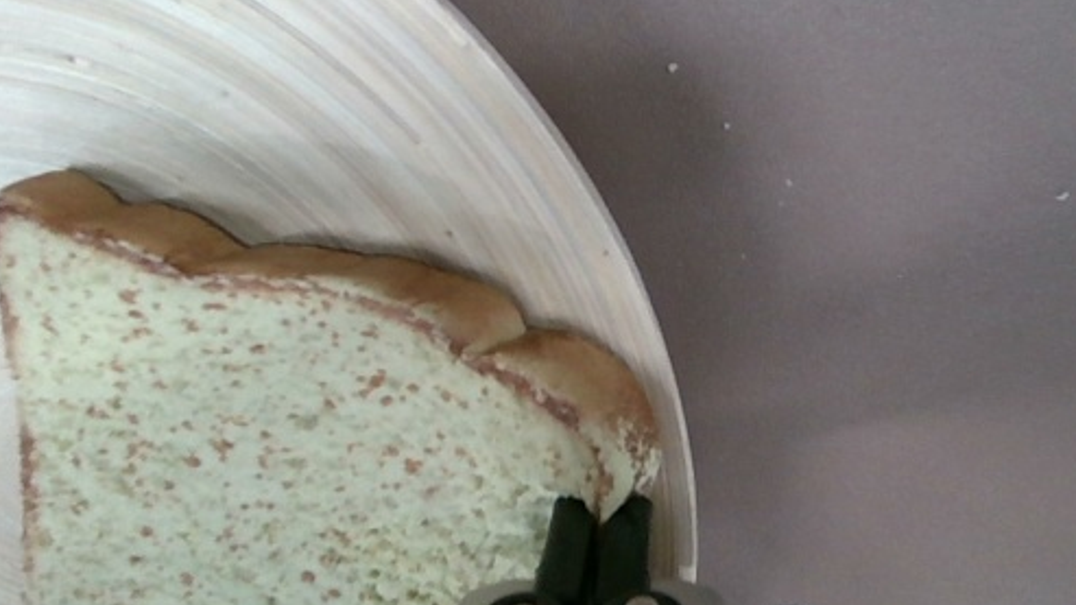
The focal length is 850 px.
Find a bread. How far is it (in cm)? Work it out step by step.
Location: (287, 440)
Edge pixels: (22, 437), (640, 389)
Span in the image = sqrt((640 - 22)**2 + (437 - 389)**2) = 620 px
True span ~ 11.1 cm
Depth = focal length * true span / span in the image = 850 * 11.1 / 620 = 15.2 cm
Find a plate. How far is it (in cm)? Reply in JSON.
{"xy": [180, 25], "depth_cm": 13.9}
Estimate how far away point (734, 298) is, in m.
0.197
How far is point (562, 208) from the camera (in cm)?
14.0
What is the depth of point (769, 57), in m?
0.181
